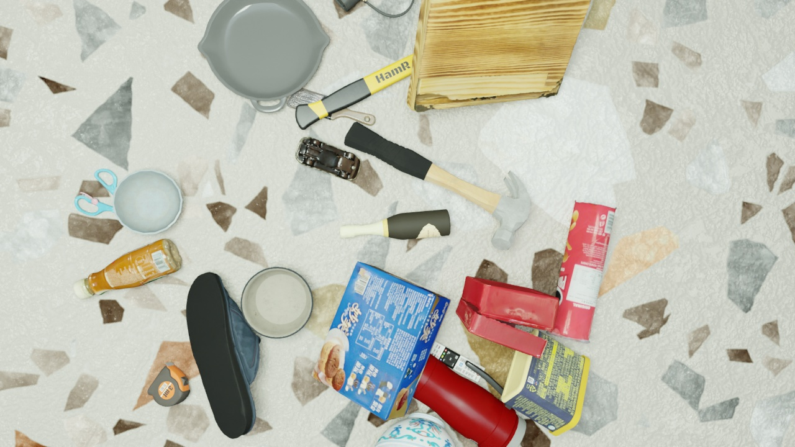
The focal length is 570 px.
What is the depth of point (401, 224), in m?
0.938
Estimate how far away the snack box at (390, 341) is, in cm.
91.5
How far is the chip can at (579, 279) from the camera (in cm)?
96.6
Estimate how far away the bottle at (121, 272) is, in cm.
93.0
